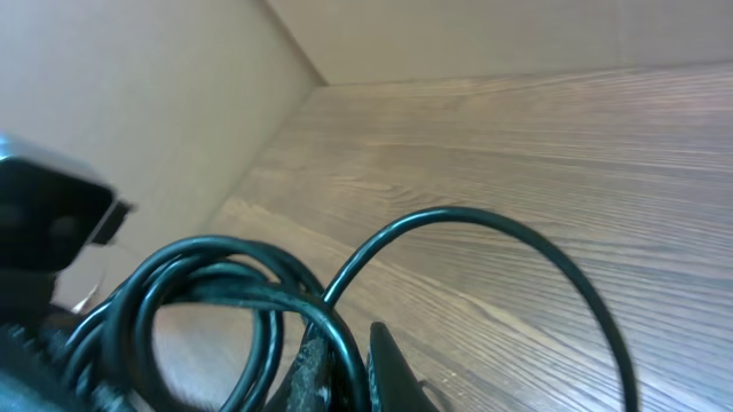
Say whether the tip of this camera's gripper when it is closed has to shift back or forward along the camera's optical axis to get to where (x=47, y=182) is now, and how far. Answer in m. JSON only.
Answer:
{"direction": "forward", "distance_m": 0.040}

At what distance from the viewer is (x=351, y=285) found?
537 millimetres

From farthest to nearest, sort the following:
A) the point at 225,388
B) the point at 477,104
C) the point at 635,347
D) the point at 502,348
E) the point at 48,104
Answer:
the point at 48,104 → the point at 477,104 → the point at 225,388 → the point at 502,348 → the point at 635,347

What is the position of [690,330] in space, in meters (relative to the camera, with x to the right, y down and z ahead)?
(0.270, 0.104, 0.306)

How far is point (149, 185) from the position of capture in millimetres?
817

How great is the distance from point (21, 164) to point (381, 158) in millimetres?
574

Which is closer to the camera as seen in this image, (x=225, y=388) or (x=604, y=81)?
(x=604, y=81)

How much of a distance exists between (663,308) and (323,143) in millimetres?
653

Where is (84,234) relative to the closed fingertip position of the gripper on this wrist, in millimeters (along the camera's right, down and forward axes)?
(-115, -23, 57)

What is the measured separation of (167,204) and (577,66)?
84.3cm

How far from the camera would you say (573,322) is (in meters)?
0.355

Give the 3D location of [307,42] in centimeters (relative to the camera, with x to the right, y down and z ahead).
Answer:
(-13.5, -38.9, 89.3)

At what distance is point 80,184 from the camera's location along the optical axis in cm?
14.4

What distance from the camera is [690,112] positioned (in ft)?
1.351

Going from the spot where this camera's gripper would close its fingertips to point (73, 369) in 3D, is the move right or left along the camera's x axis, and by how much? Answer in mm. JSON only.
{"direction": "left", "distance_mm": 97}

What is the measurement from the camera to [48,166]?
0.134 metres

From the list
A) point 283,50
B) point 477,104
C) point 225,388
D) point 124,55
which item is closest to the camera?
point 225,388

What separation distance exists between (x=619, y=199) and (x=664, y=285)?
0.103 metres

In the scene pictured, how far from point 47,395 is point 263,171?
0.821m

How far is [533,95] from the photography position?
1.841 ft

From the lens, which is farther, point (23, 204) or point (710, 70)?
point (710, 70)

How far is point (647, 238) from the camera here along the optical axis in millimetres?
362

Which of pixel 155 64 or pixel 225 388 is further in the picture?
pixel 155 64

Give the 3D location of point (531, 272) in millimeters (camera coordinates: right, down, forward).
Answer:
(184, 75, 405)

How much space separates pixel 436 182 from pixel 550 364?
292 mm

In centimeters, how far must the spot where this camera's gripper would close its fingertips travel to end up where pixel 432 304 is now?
37.4

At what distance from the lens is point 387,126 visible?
2.380 ft
